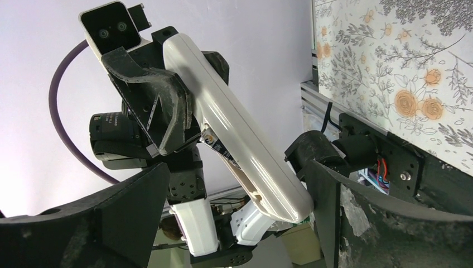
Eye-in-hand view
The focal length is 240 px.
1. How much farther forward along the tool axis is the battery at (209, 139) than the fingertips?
1.1 cm
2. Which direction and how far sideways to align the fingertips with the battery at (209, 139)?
1.7 cm left
